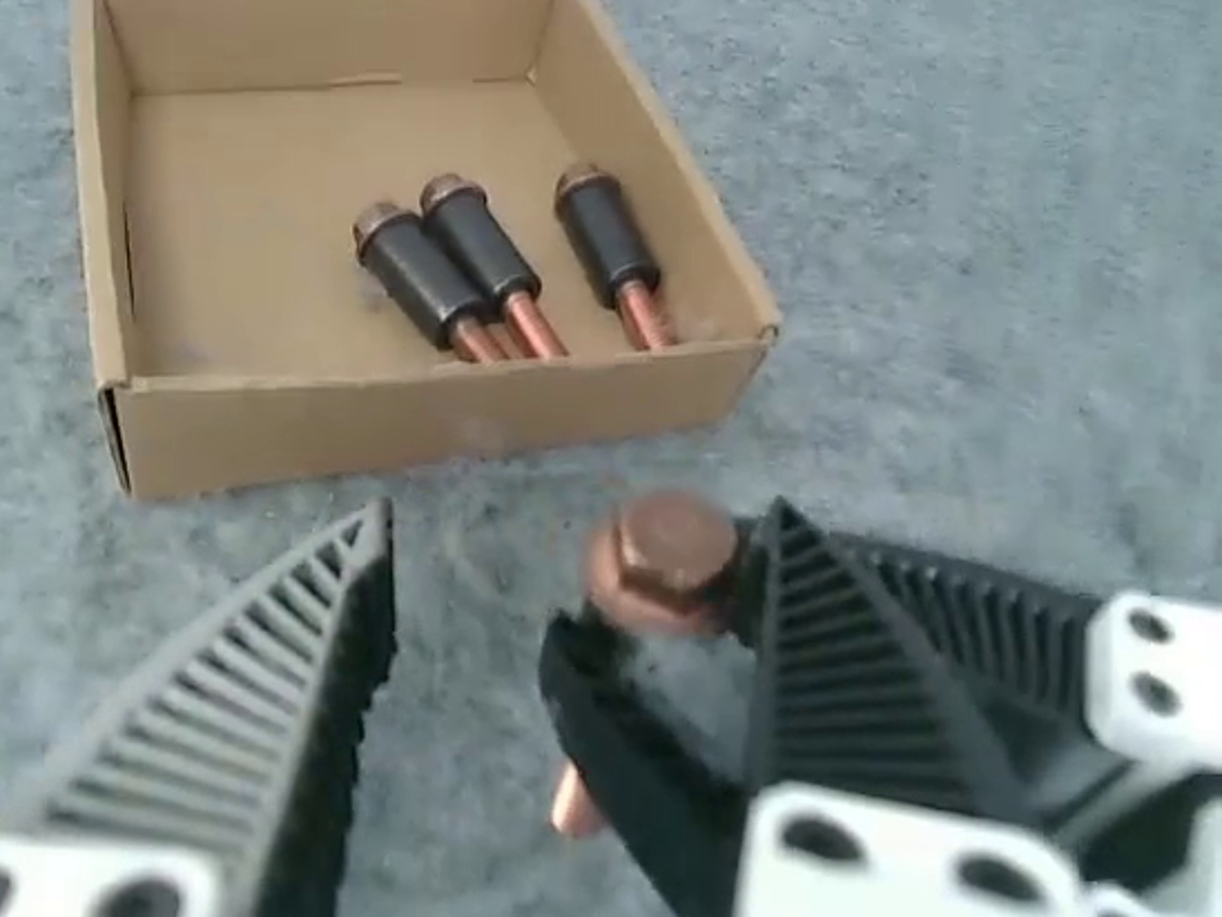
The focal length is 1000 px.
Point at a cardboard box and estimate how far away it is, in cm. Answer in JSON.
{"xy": [253, 103], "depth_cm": 30.9}
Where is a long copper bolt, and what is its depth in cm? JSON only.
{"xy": [658, 561], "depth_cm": 12.9}
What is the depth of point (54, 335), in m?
0.24
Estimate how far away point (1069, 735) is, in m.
0.11
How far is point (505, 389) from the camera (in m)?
0.22
